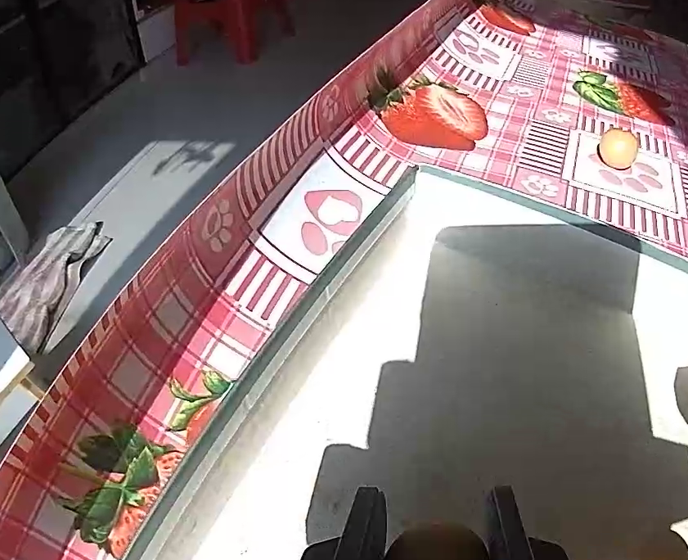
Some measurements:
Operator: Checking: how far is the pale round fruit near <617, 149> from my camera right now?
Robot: ~257 mm
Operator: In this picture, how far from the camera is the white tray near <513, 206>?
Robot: ~189 mm
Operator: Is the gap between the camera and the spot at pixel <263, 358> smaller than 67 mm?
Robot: no
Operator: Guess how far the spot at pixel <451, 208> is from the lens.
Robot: ~202 mm
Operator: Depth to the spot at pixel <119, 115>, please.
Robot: ~1623 mm
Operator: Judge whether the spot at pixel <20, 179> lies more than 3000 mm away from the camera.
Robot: no
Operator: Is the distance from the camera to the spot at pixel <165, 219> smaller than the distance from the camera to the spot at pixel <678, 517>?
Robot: no
